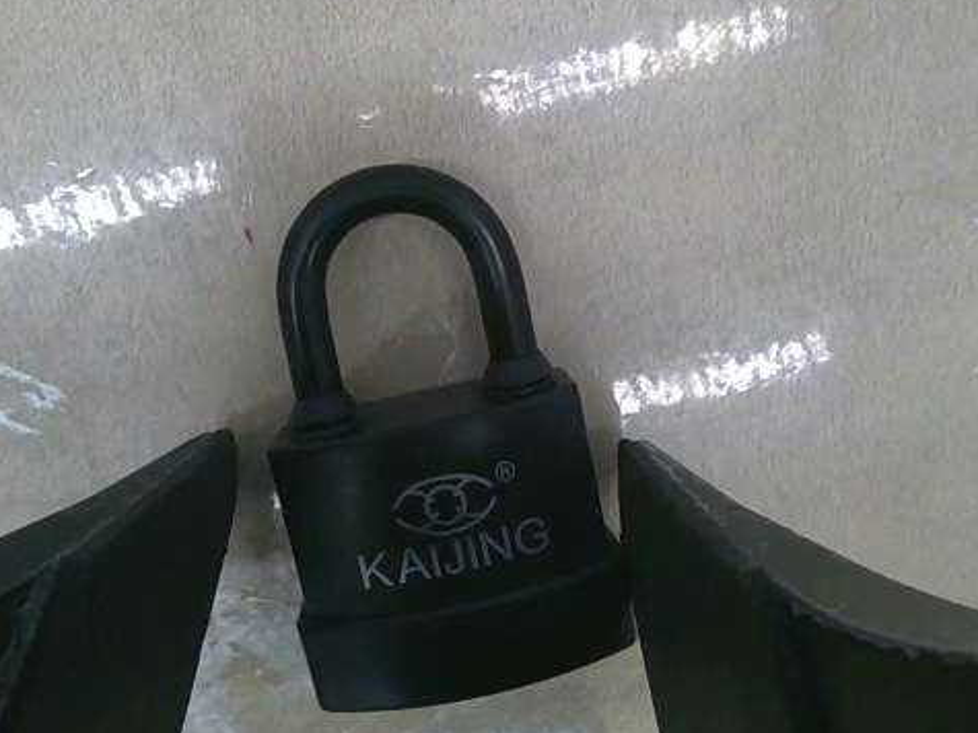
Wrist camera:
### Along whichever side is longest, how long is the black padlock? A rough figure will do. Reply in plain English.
Lengthwise, the black padlock comes in at around 9cm.

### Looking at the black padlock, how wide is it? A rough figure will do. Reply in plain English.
The real-world width of the black padlock is close to 5cm.

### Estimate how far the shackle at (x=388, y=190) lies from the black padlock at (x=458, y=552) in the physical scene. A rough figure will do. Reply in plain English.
Straight-line distance, the black padlock at (x=458, y=552) to the shackle at (x=388, y=190): 6cm.

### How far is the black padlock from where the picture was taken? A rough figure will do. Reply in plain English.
The estimated depth of the black padlock from the camera is 13cm.

